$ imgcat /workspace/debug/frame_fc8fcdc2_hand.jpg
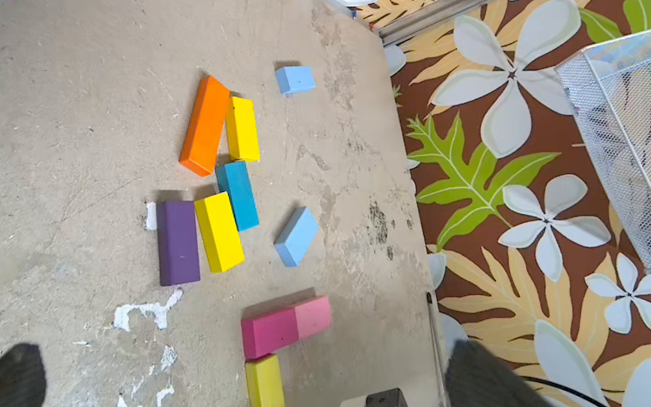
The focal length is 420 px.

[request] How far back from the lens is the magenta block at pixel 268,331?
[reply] 39.6cm
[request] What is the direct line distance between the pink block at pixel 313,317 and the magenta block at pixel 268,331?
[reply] 7.1cm
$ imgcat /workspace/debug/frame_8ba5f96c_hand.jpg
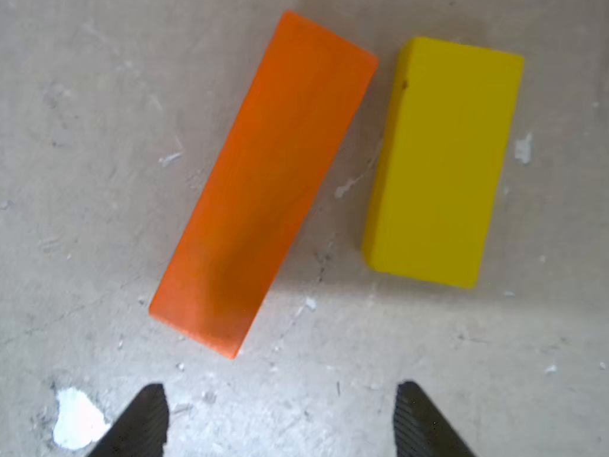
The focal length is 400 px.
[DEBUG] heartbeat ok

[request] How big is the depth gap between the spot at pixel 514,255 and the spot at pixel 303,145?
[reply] 2.3cm
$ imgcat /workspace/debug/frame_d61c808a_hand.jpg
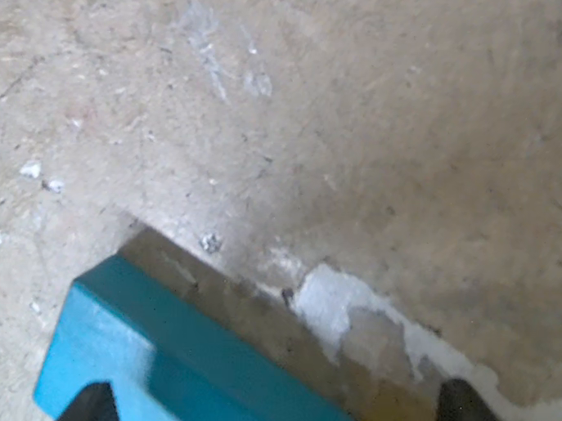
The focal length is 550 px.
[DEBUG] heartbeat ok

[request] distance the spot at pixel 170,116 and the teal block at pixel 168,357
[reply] 4.3cm
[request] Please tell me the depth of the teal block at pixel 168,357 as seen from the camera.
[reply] 10.8cm
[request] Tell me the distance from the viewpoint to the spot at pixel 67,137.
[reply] 12.2cm
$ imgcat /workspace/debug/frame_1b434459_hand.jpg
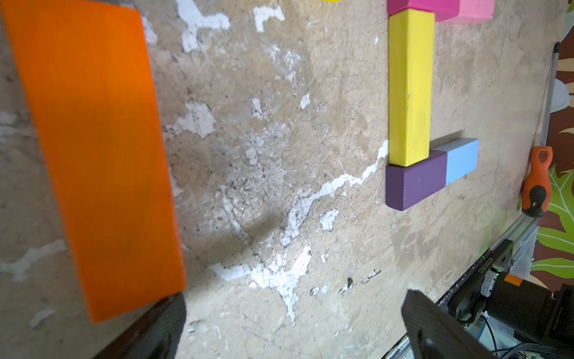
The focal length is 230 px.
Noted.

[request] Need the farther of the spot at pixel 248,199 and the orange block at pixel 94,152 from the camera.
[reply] the spot at pixel 248,199
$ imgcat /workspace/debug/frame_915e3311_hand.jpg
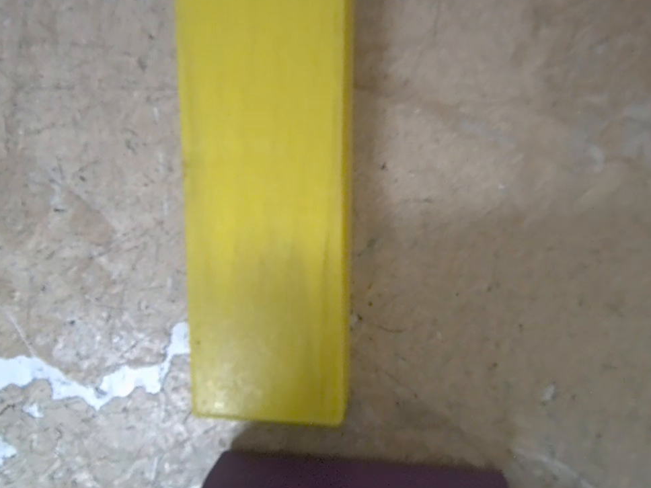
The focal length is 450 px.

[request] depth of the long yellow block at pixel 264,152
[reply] 7.9cm
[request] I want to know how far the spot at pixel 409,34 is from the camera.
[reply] 8.7cm
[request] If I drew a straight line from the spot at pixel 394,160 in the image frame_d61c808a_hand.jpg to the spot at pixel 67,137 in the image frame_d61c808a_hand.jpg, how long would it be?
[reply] 7.1cm
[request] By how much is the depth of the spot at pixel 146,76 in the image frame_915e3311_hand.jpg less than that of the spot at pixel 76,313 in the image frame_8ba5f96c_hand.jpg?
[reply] 3.4cm
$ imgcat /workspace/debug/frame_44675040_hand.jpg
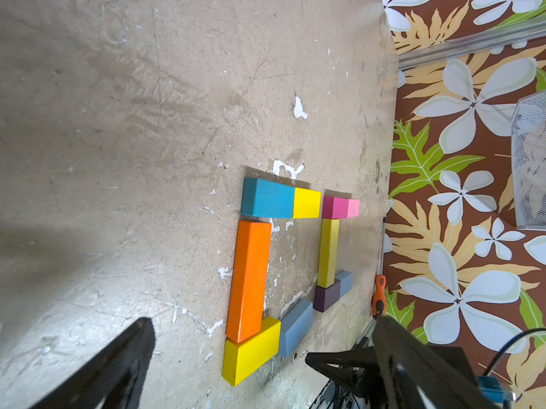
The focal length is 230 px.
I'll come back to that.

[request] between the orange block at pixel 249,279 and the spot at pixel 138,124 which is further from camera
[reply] the orange block at pixel 249,279
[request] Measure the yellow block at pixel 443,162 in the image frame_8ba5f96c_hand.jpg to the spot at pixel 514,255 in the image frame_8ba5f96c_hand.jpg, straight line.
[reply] 4.3cm
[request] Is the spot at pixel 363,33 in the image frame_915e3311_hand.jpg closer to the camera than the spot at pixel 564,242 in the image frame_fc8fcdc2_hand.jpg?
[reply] yes
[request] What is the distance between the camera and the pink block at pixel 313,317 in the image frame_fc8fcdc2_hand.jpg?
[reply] 45.6cm
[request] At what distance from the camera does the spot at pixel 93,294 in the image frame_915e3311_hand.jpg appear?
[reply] 10.2cm
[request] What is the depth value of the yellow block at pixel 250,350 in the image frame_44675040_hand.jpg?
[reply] 19.3cm
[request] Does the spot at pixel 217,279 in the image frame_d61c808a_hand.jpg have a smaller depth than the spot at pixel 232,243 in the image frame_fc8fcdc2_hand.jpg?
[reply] yes
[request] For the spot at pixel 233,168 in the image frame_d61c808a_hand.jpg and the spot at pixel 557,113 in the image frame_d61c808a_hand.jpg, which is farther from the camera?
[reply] the spot at pixel 233,168 in the image frame_d61c808a_hand.jpg
